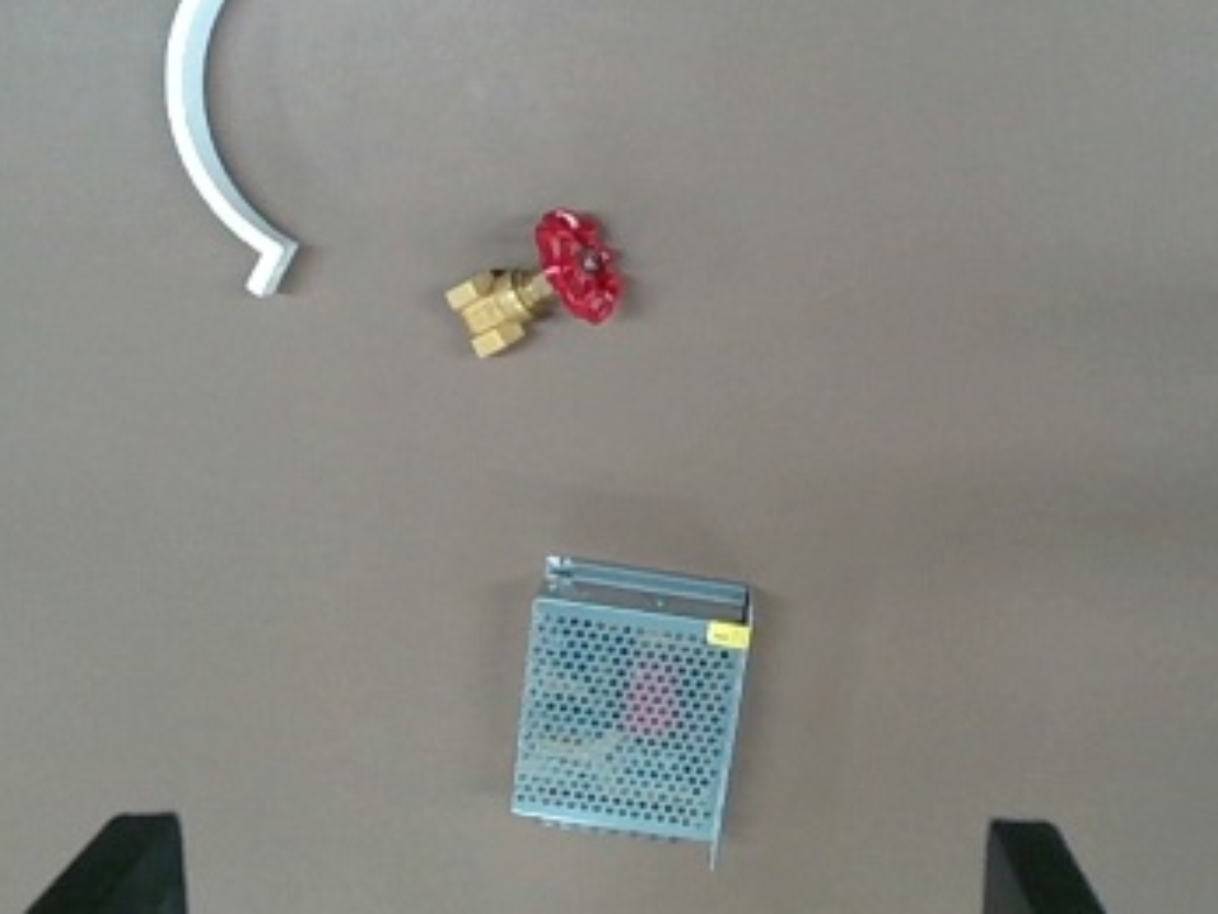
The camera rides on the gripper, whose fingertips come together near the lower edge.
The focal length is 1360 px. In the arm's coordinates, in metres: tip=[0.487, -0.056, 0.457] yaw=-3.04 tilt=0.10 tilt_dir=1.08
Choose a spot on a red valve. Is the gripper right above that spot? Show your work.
Red valve: at (568, 243)
Where the gripper would land: (701, 348)
Error right in the image ≈ -0.054 m
Error up in the image ≈ 0.051 m
Image right, in the arm's axes = (cos(yaw), sin(yaw)) = (cos(-3.04), sin(-3.04)) = (-0.995, -0.101)
Image up, in the arm's axes = (-sin(yaw), cos(yaw)) = (0.101, -0.995)
Move = error right × image right + error up × image up = -0.054 × (-0.995, -0.101) + 0.051 × (0.101, -0.995) = (0.059, -0.045) m
New position = tip + move = (0.487, -0.056) + (0.059, -0.045) = (0.546, -0.101) m
Distance to move = √(0.059² + (-0.045)²) = 0.074 m
Lined up (within 0.02 m)? 0.074 ≥ 0.02, so no
